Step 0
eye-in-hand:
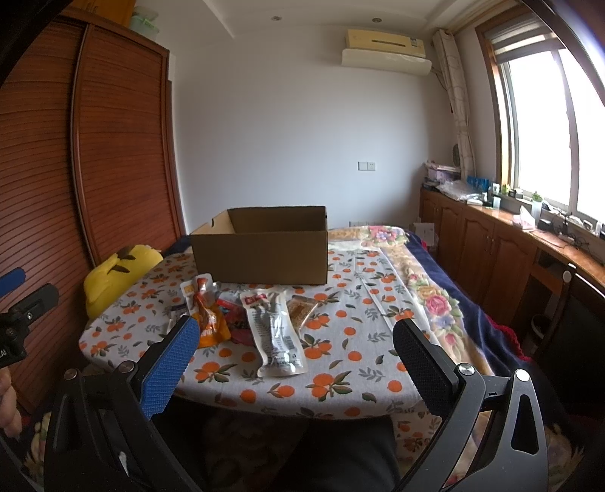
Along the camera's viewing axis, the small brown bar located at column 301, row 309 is 15.5 inches out.
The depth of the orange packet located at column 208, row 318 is 14.2 inches.
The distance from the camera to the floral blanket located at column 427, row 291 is 33.4 inches.
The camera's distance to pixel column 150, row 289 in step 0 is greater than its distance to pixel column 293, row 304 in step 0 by 3.3 inches.
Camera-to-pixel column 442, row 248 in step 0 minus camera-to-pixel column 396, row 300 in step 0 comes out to 52.6 inches.
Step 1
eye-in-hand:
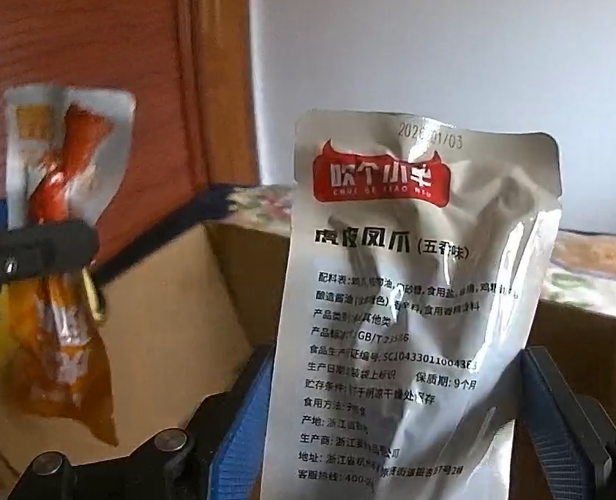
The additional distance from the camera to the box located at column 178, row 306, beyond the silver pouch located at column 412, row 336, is 8.7 inches.
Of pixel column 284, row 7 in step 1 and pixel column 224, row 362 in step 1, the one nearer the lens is pixel column 224, row 362 in step 1.
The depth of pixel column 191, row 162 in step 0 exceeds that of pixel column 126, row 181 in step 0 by 50.4 inches.
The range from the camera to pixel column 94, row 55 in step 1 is 31.6 inches.
